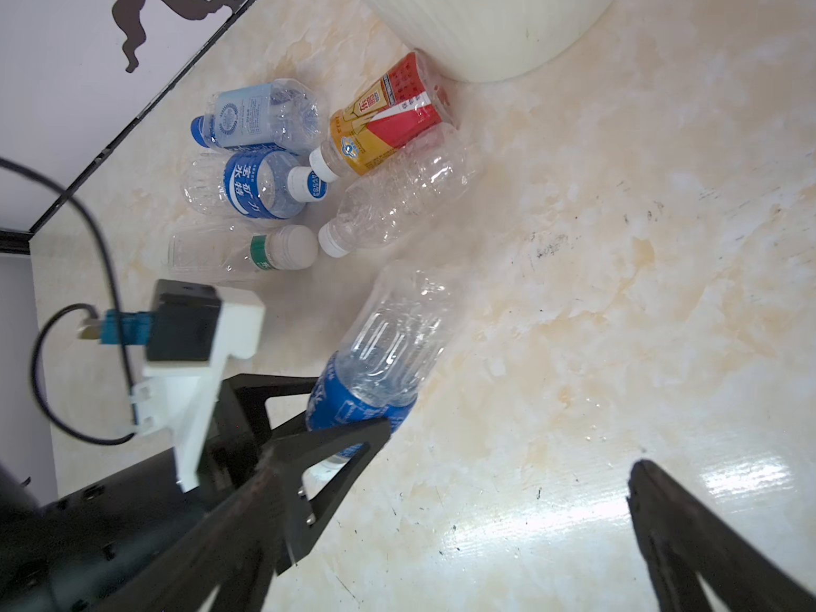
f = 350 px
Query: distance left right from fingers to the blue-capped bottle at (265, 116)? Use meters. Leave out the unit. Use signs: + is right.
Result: -0.174
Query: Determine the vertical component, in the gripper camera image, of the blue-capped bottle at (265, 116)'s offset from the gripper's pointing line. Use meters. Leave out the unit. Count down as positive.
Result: -0.066
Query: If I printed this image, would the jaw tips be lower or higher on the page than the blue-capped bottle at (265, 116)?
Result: lower
